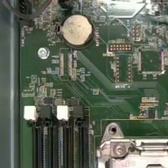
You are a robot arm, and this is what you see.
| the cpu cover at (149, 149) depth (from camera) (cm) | 20 |
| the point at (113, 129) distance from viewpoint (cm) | 22 |
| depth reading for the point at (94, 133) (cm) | 22 |
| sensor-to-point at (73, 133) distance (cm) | 22 |
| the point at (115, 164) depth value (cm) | 21 |
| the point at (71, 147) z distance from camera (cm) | 22 |
